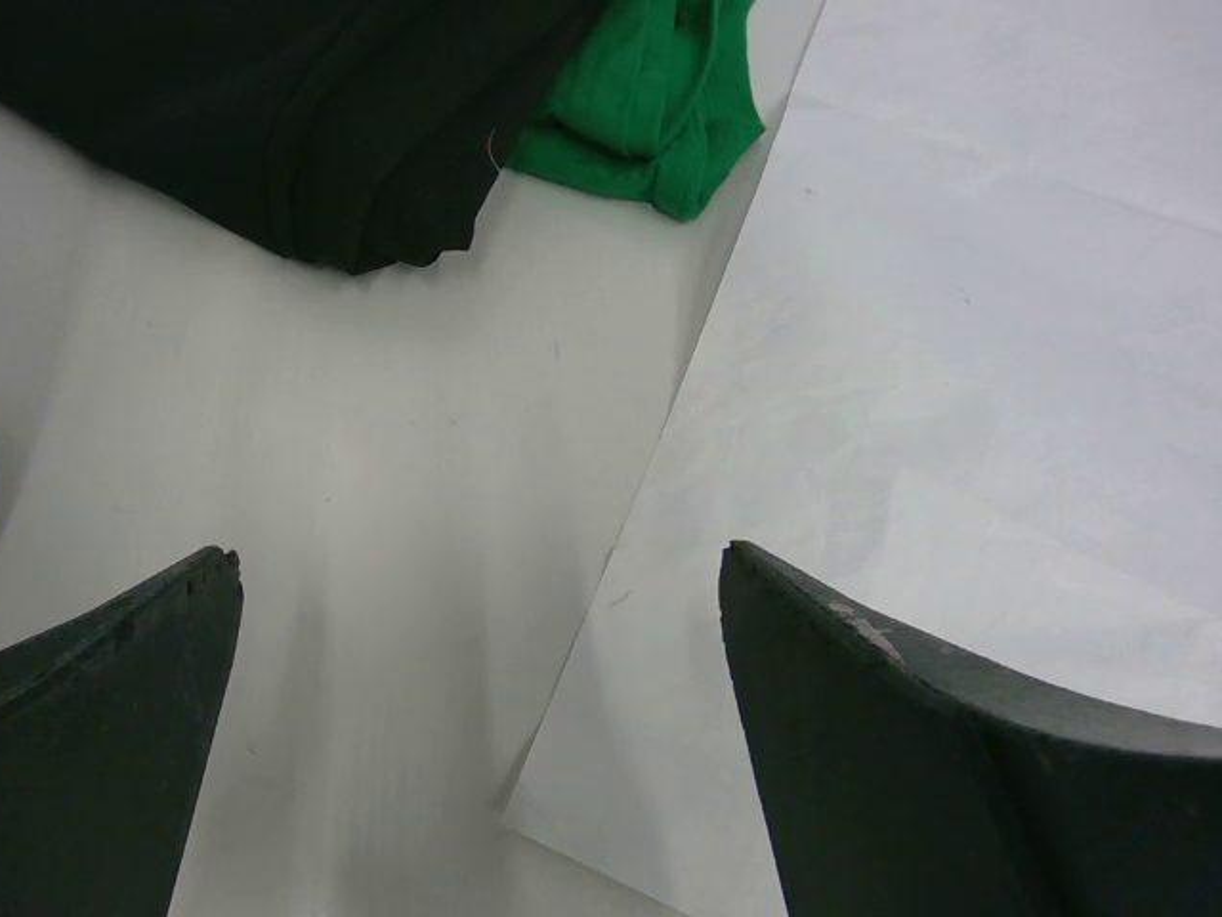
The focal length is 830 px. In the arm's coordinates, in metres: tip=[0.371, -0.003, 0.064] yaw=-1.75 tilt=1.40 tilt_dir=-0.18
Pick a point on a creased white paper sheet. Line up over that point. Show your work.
Creased white paper sheet: at (978, 425)
Spot straight below the gripper: (477, 648)
Error right in the picture ≈ 0.138 m
Error up in the picture ≈ 0.061 m
Picture right, in the arm's axes = (cos(yaw), sin(yaw)) = (cos(-1.75), sin(-1.75)) = (-0.178, -0.984)
Picture up, in the arm's axes = (-sin(yaw), cos(yaw)) = (0.984, -0.178)
Move = error right × picture right + error up × picture up = 0.138 × (-0.178, -0.984) + 0.061 × (0.984, -0.178) = (0.035, -0.147) m
Target = tip + move = (0.371, -0.003) + (0.035, -0.147) = (0.406, -0.150) m
Length of the move = √(0.035² + (-0.147)²) = 0.151 m
Lined up already (within 0.02 m)? 0.151 ≥ 0.02, so no
